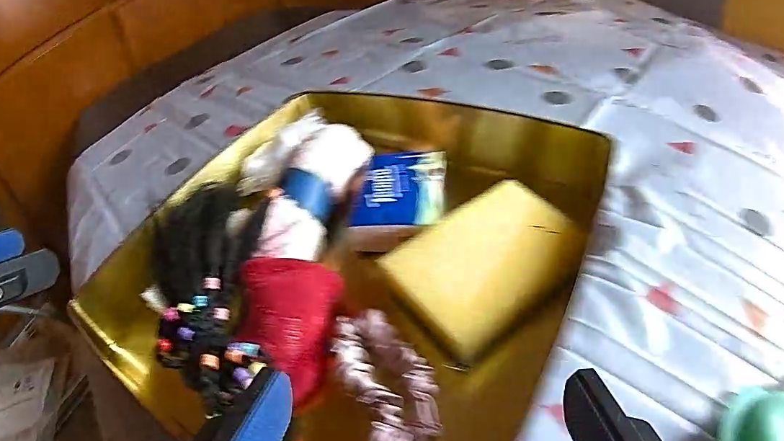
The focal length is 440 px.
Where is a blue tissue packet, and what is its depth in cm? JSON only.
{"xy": [399, 201], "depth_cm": 27.3}
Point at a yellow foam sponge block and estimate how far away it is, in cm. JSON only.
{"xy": [503, 249], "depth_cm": 23.5}
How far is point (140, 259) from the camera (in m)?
0.27
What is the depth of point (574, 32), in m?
0.51
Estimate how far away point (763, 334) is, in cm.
21.7
